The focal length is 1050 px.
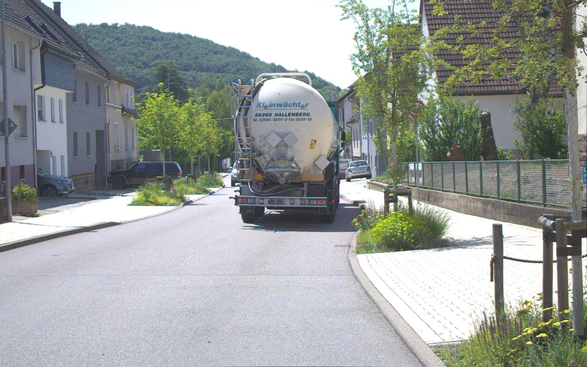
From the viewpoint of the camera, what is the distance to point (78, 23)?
72.9 metres

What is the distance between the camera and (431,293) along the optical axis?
12512 mm

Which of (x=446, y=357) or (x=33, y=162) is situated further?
(x=33, y=162)

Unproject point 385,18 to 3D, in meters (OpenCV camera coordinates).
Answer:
(1.80, -3.06, 20.03)

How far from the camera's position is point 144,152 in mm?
79994

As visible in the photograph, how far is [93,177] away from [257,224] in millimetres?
32422

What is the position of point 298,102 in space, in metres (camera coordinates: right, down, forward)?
(0.17, -1.89, 25.71)

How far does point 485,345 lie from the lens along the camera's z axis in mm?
8390

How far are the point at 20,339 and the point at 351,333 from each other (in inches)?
120

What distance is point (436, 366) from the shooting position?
26.1ft

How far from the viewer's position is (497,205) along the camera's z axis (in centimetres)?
2480

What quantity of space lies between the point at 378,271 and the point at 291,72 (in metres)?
11.5

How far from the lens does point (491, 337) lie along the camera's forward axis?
7.93m

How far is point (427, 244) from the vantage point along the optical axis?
18516mm

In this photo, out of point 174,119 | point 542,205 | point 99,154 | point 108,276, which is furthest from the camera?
point 99,154

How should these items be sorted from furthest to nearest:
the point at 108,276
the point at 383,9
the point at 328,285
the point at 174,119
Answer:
1. the point at 174,119
2. the point at 383,9
3. the point at 108,276
4. the point at 328,285

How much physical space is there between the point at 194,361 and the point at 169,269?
7999 millimetres

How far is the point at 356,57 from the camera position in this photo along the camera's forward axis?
19545 millimetres

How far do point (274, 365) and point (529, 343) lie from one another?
6.49ft

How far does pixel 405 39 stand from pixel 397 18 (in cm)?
48

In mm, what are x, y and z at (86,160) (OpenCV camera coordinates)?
(-10856, -1007, 55414)

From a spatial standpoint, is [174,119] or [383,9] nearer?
[383,9]

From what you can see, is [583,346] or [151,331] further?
[151,331]
